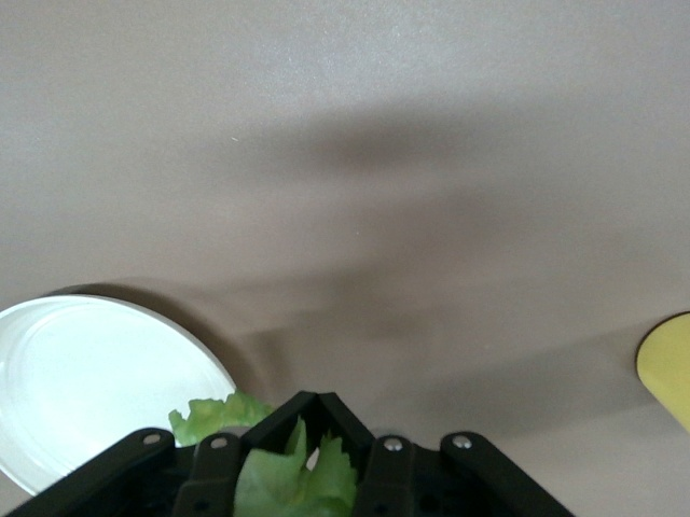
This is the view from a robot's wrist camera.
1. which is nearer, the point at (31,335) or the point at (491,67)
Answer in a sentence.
Checking the point at (31,335) against the point at (491,67), the one with less depth is the point at (491,67).
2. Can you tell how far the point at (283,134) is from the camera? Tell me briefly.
The point at (283,134) sits 0.228 metres from the camera.
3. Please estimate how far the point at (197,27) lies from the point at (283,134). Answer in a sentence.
Between the point at (197,27) and the point at (283,134), the distance is 0.067 metres.
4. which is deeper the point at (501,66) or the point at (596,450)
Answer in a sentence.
Of the point at (501,66) and the point at (596,450), the one sitting further away is the point at (596,450).
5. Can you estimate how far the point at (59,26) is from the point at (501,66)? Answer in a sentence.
As the crow flies, the point at (501,66) to the point at (59,26) is 0.229 metres.
